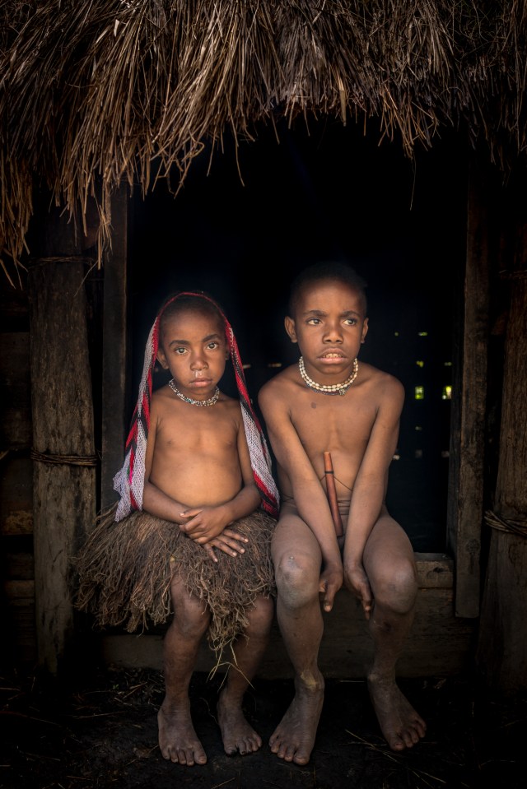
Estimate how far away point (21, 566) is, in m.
2.900
